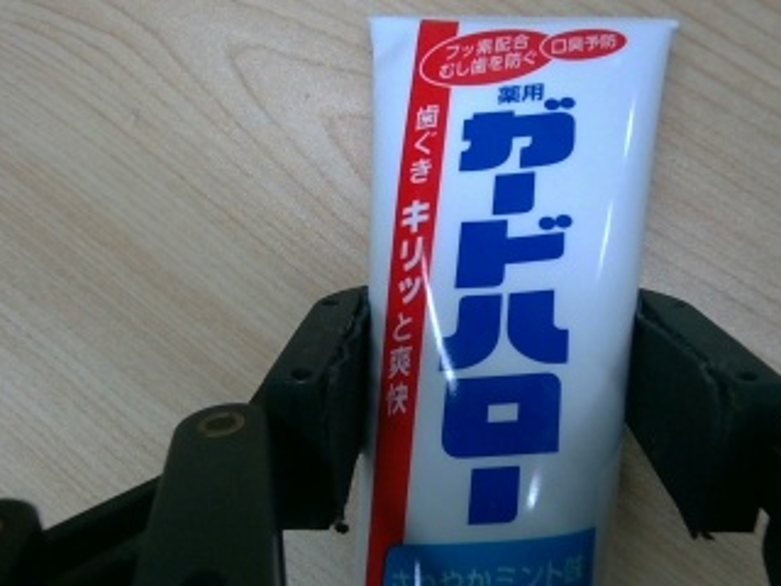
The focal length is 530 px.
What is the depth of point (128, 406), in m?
0.116
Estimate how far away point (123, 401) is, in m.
0.116
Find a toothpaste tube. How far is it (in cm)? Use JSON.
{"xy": [518, 101], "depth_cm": 8.0}
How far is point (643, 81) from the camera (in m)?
0.081
